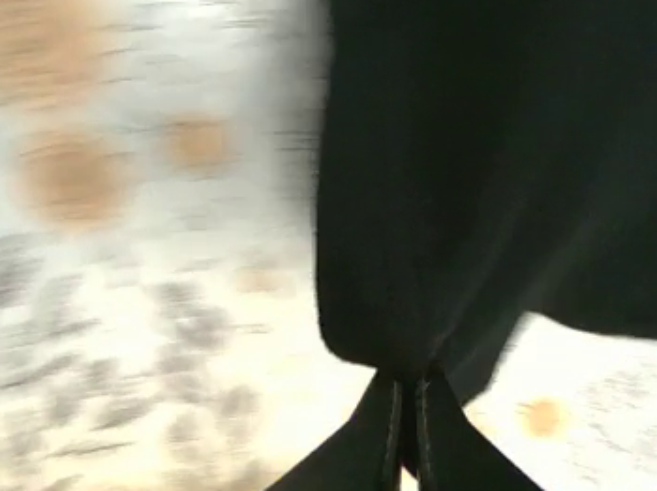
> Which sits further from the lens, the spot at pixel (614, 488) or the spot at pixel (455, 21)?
The spot at pixel (614, 488).
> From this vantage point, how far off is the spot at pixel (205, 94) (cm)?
22.9 centimeters.
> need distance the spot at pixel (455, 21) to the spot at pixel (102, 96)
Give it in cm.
10.9 centimeters.
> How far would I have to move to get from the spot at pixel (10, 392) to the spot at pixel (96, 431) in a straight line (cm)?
3.0 centimeters.
